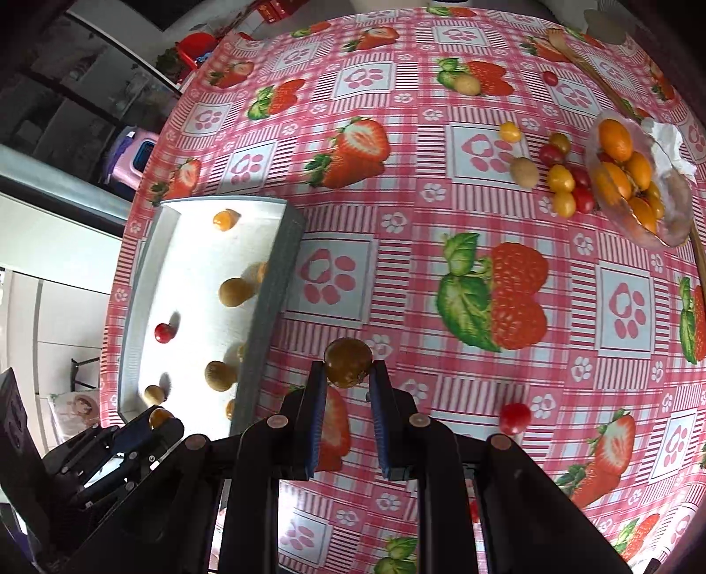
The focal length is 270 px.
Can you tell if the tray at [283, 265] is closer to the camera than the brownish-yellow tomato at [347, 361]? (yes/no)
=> no
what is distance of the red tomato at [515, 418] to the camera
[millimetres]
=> 137 millimetres
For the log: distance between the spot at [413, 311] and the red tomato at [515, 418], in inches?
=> 4.1 inches
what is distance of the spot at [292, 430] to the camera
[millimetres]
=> 73 millimetres
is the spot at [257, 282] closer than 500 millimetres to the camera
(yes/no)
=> yes
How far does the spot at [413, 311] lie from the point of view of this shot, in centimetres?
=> 18.7 centimetres
